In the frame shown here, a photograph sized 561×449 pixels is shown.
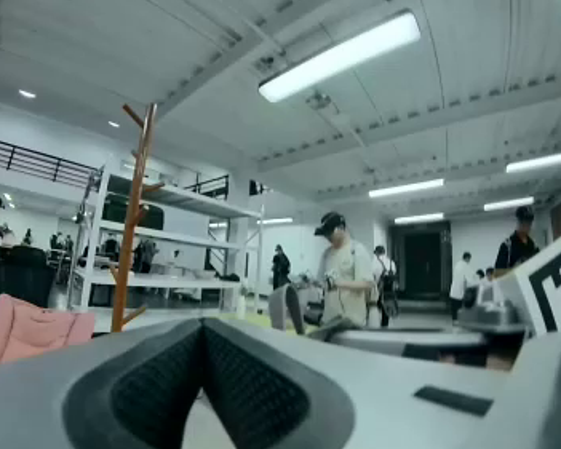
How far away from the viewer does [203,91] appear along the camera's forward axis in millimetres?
1758

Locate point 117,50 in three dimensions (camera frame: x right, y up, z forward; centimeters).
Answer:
(-118.5, 141.3, 131.1)

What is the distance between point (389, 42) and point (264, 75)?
1.051 m

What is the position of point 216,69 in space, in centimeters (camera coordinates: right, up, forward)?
(-42.3, 120.2, 159.8)

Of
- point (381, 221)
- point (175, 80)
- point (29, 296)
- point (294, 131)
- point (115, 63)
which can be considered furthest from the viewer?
point (381, 221)

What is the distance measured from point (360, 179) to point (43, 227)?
805.8cm

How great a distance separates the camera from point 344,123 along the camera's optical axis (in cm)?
230.9

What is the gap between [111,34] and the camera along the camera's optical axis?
1.153 m

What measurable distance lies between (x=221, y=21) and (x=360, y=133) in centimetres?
208.3

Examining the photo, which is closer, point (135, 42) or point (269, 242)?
point (135, 42)

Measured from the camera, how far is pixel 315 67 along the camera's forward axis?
1460 millimetres

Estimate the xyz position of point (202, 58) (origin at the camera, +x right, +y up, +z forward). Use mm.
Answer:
(-547, 1352, 1611)

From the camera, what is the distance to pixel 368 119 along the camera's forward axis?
8.634 feet

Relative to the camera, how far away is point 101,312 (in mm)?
1615

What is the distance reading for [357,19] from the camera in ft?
4.588

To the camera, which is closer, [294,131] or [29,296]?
[29,296]

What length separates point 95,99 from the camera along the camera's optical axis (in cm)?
165.9

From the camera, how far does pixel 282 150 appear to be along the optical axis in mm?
3384

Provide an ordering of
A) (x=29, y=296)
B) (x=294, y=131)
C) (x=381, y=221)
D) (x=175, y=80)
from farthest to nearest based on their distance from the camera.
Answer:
(x=381, y=221) > (x=294, y=131) > (x=175, y=80) > (x=29, y=296)

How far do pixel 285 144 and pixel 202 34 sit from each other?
1.937 metres

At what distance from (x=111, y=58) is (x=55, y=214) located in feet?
20.951

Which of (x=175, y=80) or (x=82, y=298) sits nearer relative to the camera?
(x=82, y=298)

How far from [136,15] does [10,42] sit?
1.204 metres
